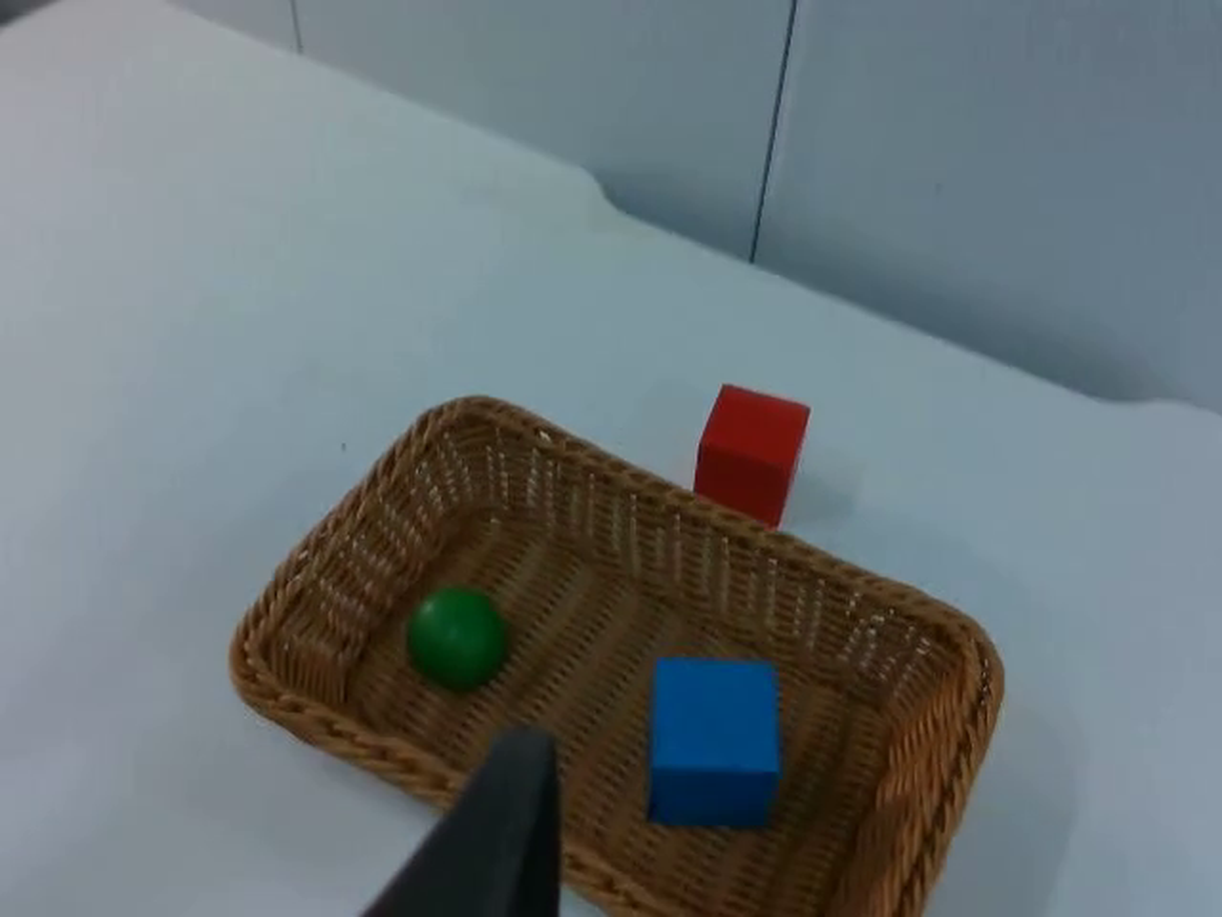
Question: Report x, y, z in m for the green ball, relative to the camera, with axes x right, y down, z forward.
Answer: (-0.069, 0.062, 0.521)

